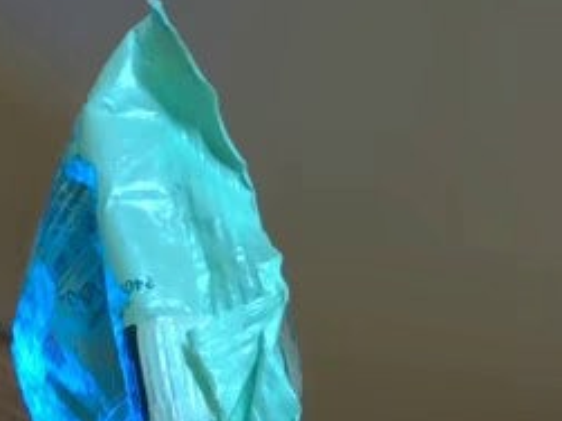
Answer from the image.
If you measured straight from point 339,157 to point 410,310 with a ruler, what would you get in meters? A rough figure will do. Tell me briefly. Approximately 0.10m.
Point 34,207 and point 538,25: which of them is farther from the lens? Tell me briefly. I think point 34,207.
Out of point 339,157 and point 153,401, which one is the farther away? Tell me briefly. Point 339,157 is more distant.
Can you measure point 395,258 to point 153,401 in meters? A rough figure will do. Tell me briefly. Roughly 0.24m in a straight line.
